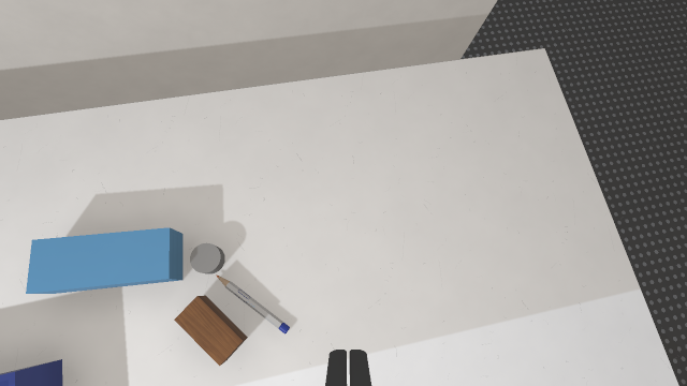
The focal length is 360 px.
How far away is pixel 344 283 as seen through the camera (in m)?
0.396

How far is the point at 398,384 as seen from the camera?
37.4 cm

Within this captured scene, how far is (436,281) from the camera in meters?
0.405

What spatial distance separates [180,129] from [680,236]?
1.433 metres

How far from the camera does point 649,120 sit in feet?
4.026

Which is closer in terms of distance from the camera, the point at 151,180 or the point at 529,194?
the point at 151,180

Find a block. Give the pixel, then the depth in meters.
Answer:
(210,328), 0.346 meters

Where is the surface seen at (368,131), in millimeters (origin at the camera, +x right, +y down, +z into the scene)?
(31, -76, 448)

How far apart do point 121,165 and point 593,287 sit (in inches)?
22.01

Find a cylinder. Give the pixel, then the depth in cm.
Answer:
[207,258], 37.2 cm

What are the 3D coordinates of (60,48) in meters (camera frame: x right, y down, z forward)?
(-0.404, -0.206, 0.517)

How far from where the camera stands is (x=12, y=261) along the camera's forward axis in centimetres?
37.5

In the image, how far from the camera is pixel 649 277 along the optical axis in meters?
1.078

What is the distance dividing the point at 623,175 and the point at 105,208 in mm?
1392

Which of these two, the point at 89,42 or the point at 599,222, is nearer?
the point at 599,222

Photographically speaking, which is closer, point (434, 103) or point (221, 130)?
point (221, 130)

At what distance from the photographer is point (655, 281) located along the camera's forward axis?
1.075 m

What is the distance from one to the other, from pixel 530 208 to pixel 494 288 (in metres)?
0.110

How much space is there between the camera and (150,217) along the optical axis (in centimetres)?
39.8

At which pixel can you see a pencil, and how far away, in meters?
[254, 305], 0.375 meters
